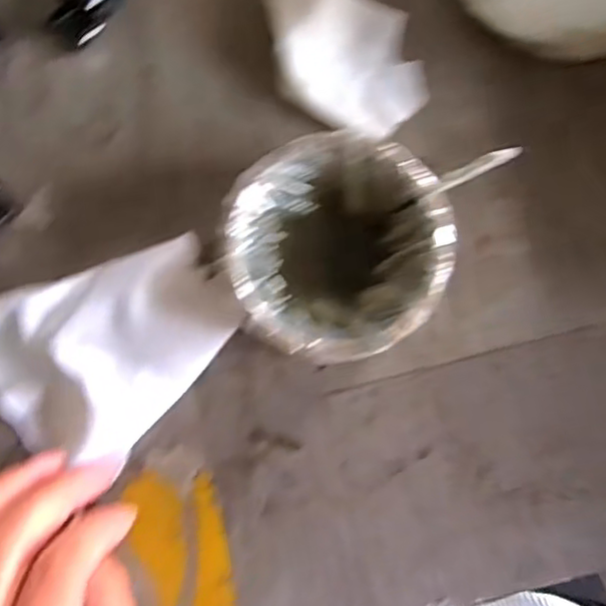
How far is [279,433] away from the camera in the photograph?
29.4cm

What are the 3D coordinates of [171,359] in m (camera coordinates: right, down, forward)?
(-0.055, 0.022, 0.284)

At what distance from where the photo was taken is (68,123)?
0.304 m

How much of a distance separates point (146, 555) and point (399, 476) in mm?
110

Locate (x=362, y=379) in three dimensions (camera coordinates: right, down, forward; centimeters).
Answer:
(2.6, 3.2, 29.3)

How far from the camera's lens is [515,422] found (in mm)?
289

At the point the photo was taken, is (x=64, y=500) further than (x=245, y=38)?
No

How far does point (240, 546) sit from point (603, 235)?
0.677ft

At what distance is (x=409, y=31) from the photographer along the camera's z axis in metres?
0.297

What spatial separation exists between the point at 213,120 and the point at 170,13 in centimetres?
5.8

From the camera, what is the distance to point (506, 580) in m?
0.287

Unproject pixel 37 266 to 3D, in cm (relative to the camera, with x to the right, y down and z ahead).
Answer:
(-12.2, -1.8, 30.3)

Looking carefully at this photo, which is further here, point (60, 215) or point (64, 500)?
point (60, 215)

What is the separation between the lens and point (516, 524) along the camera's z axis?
0.286m

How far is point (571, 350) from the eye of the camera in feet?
0.952

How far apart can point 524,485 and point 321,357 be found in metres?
0.110

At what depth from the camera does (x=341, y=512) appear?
29.2 cm

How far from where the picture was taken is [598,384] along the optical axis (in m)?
0.290

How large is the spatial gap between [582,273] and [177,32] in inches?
8.62

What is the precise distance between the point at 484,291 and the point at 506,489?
0.271ft
